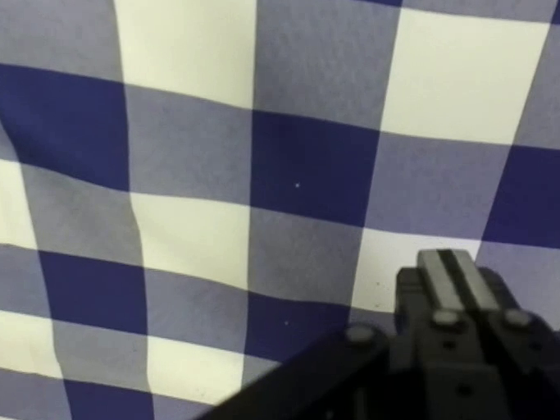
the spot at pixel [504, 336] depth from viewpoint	5 inches.
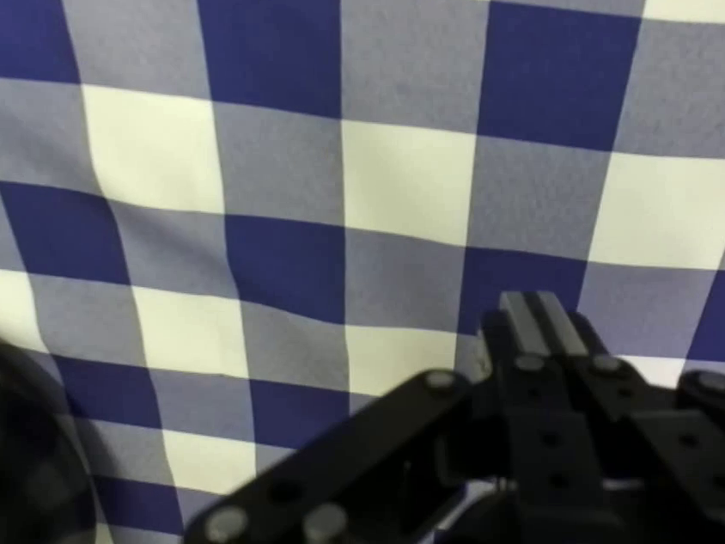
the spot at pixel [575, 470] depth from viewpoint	4 inches.
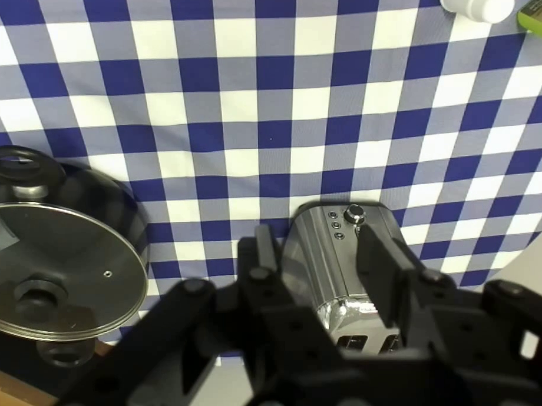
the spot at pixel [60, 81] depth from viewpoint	19 inches.
